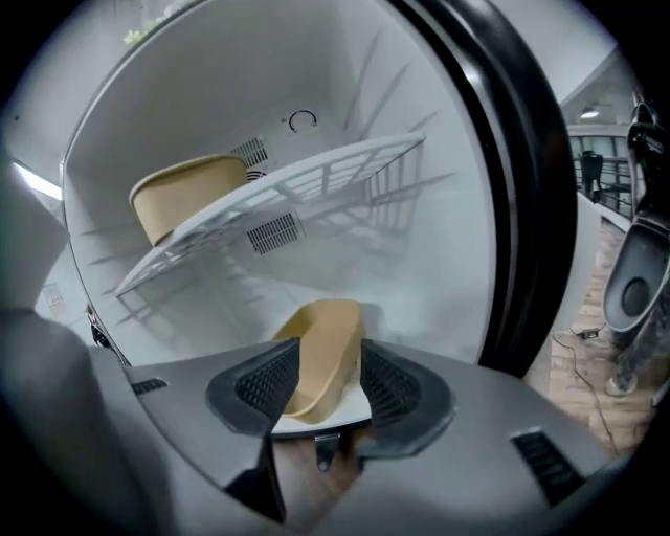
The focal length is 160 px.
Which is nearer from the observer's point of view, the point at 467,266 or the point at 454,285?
the point at 467,266

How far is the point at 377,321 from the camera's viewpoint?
23.4 cm

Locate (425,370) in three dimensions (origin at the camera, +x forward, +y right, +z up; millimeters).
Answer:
(61, 44, -51)

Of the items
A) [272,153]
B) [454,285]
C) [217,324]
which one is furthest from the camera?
[217,324]

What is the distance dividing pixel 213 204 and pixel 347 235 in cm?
21.7

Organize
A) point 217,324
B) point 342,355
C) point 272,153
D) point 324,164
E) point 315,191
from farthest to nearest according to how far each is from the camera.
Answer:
point 217,324
point 272,153
point 315,191
point 342,355
point 324,164

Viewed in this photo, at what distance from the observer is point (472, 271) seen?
9.4cm

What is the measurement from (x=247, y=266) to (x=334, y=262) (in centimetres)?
16.6

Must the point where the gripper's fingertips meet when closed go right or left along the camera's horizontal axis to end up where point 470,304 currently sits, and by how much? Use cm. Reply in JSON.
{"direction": "right", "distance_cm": 12.0}

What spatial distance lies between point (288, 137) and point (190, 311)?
0.339 metres

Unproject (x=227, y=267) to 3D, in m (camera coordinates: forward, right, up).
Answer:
(0.277, -0.206, -0.008)

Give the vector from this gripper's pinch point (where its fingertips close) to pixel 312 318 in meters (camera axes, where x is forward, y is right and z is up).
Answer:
(0.150, -0.027, -0.040)

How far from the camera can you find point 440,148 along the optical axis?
7.7 centimetres

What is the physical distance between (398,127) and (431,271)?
13.8 cm

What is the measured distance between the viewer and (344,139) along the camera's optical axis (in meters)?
0.217

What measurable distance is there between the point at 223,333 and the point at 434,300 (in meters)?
0.356

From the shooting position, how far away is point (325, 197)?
257mm

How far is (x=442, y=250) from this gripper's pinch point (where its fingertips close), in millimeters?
121

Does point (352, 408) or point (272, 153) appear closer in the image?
point (352, 408)

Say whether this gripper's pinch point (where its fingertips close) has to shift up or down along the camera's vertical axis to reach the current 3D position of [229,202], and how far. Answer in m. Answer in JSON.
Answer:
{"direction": "up", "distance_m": 0.091}

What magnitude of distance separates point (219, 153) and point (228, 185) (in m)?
0.208

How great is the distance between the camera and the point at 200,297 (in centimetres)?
24.0

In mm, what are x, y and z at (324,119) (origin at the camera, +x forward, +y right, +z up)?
(213, -15, 243)

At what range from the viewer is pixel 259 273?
0.286 m

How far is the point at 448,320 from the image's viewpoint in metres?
0.138

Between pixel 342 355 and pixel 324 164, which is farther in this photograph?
pixel 342 355

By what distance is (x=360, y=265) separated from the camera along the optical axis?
0.947 feet
